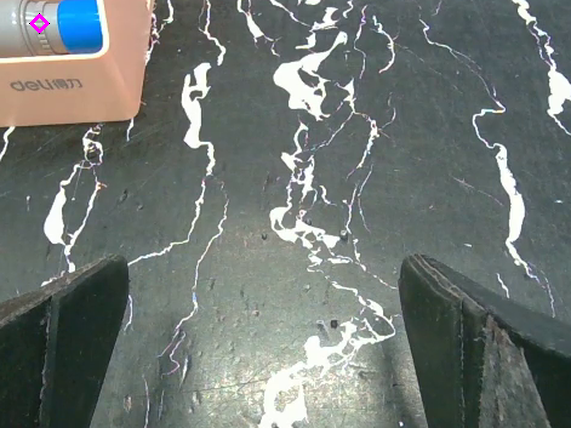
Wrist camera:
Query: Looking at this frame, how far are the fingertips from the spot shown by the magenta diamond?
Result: About 16.9cm.
